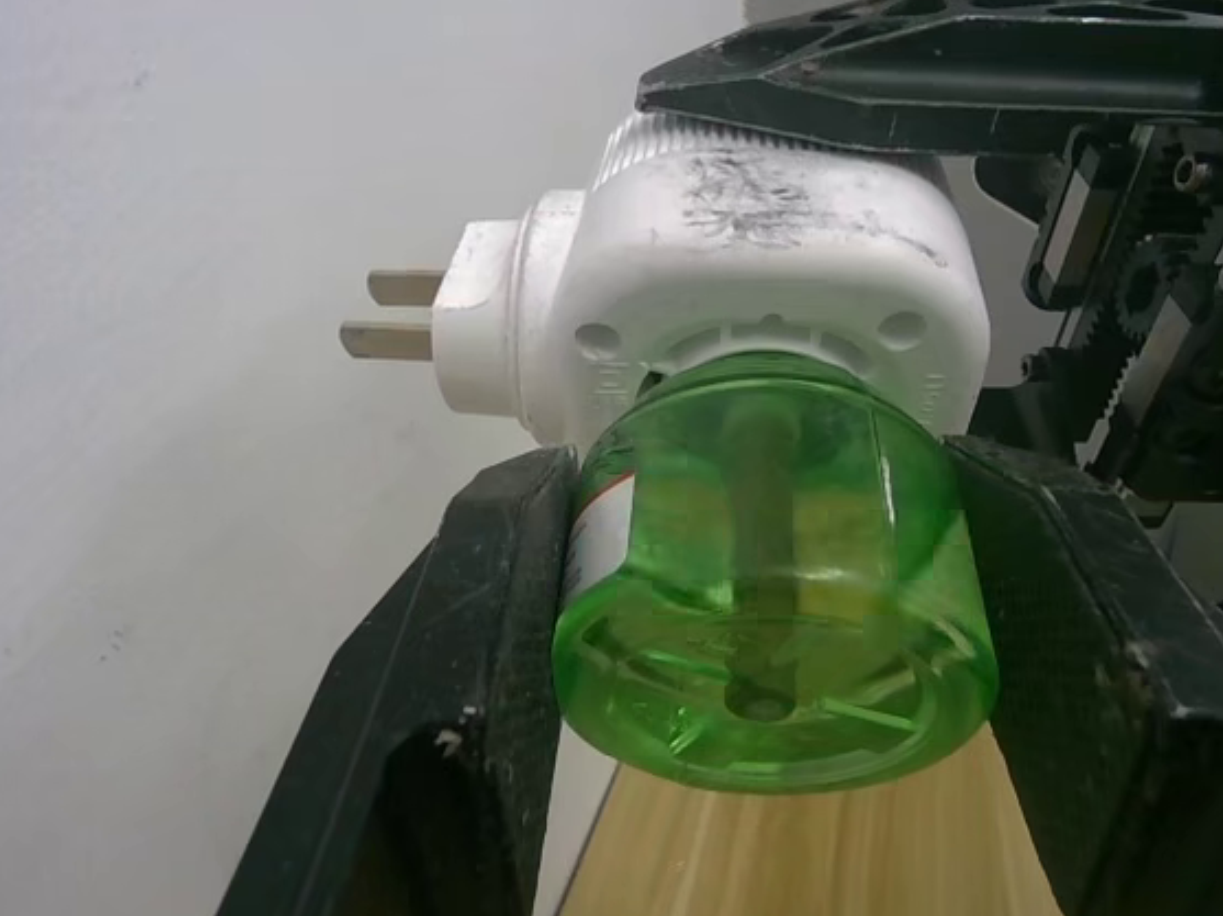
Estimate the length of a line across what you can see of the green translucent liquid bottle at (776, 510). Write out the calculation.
Actual size ≈ 4.3 cm
Edge pixels: (776, 354), (776, 791)
Size in pixels = 791 − 354 = 437 px
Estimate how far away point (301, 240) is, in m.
0.191
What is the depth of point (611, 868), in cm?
39.8
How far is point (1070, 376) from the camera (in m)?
0.128
